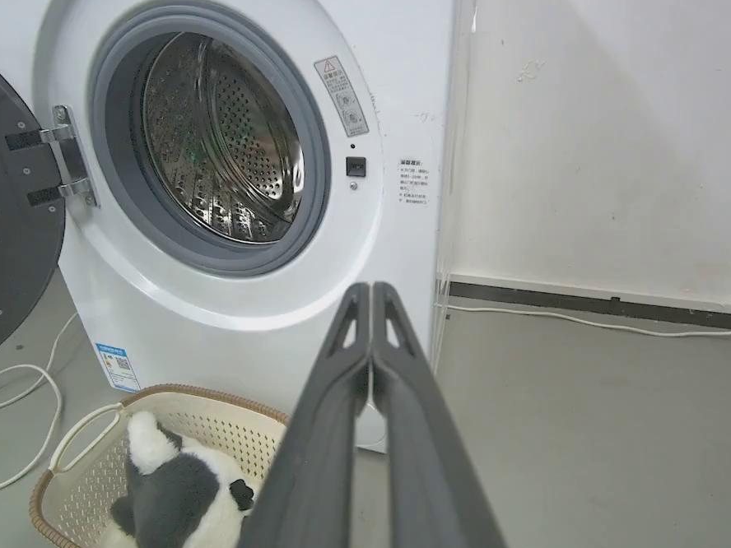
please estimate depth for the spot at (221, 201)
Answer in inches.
approximately 30.7in
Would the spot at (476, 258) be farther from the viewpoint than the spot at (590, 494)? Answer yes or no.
yes
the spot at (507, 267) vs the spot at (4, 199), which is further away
the spot at (507, 267)
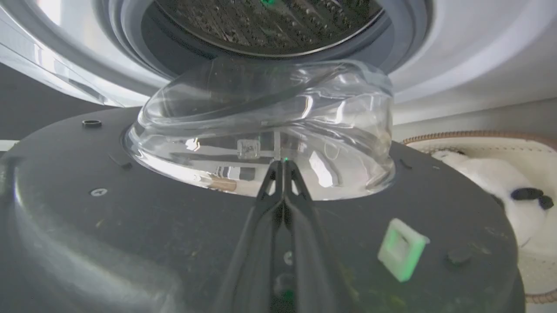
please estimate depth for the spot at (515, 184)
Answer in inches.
approximately 12.2in
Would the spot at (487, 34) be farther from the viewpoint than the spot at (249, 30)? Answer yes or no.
no
